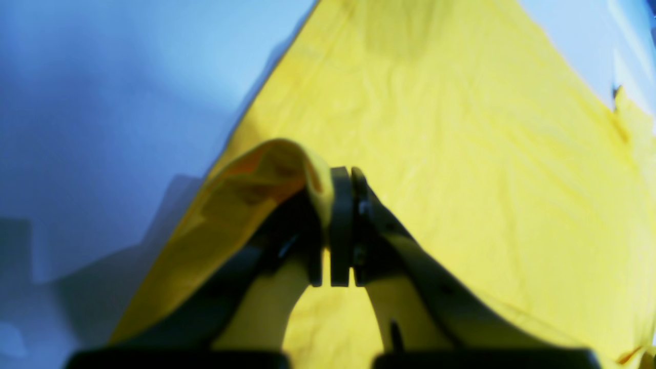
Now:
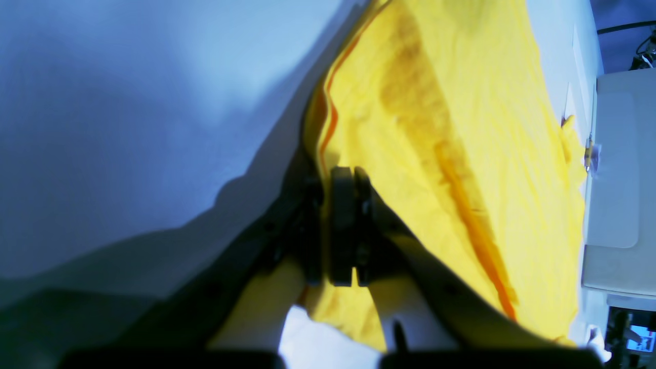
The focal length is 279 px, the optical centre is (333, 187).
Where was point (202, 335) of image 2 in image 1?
on the gripper
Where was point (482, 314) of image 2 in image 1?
on the gripper
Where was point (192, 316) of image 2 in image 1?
on the gripper
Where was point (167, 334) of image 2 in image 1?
on the gripper
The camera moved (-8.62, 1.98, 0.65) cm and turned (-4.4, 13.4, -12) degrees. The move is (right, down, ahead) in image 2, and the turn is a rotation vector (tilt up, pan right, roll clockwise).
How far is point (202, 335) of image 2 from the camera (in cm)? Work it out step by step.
Match in image 1: it moves with the camera, so can't triangulate
Depth ~ 5.0 cm
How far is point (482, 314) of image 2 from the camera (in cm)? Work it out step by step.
Match in image 1: it moves with the camera, so can't triangulate
Depth ~ 5.6 cm
